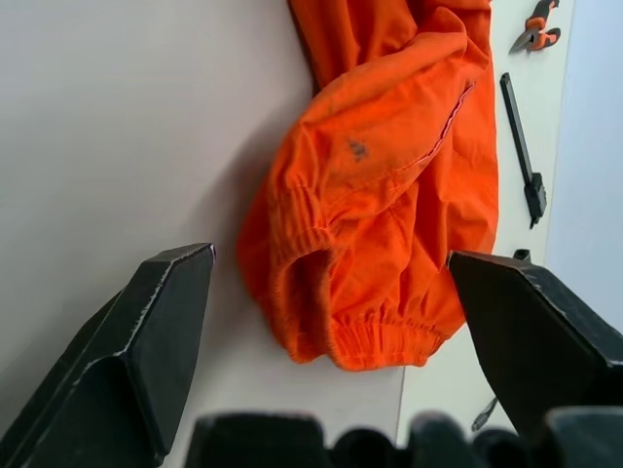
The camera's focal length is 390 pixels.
How much distance separates the camera from the gathered waistband at (375,341) in centimeters? Digits only. Answer: 20.4
Estimate how far from the lens the spot at (605,328) is. Answer in centimeters. Digits only. Answer: 6.1
From the viewpoint of this shot, is the spot at (143,400) under 4 cm away? Write 1 for yes and 0 for no. Answer: 0
What's the distance to the spot at (527,265) from the camera position in centimeters? Digits only. Answer: 7.6
how far away is the spot at (357,264) from the camera in this shot
Answer in centimeters. Digits only. Answer: 19.6
How far away from the viewer does the spot at (572,326) sit in centimeters? Digits only. Answer: 6.1
